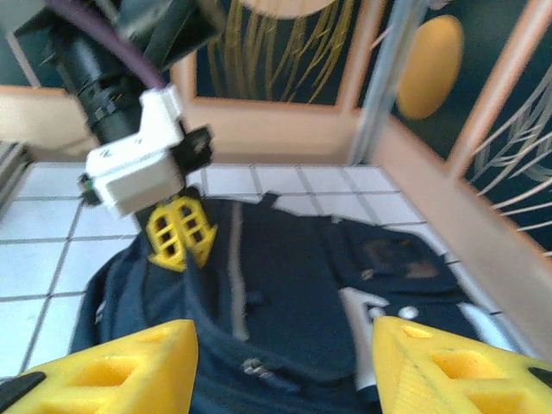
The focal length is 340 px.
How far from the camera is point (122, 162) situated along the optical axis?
0.582ft

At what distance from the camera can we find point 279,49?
2.161 feet

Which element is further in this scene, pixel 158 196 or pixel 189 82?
pixel 189 82

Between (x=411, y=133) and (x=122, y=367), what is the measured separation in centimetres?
70.4

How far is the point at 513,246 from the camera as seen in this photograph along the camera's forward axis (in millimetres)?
470

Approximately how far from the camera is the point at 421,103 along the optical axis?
2.129 feet

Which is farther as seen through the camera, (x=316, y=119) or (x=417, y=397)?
(x=316, y=119)

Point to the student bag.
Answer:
(293, 285)

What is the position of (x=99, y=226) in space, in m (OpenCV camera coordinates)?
(-0.268, 0.024, 0.515)

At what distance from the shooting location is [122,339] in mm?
78

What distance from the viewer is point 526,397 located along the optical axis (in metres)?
0.056

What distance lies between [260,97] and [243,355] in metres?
0.583

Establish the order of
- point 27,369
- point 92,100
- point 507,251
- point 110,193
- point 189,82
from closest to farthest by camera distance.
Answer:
point 110,193
point 92,100
point 27,369
point 507,251
point 189,82

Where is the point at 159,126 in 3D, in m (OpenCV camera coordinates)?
(-0.063, -0.046, 0.184)

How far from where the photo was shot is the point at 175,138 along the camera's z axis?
182 millimetres

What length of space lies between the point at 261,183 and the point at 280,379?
0.462m

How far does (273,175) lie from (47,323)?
0.452 metres

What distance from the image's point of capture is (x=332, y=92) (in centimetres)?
73.5
